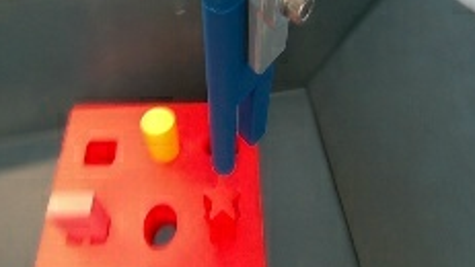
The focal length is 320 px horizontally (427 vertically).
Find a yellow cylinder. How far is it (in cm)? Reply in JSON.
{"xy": [159, 126], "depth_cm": 33.3}
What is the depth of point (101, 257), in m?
0.321
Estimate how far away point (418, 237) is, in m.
0.329
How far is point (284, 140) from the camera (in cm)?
44.5
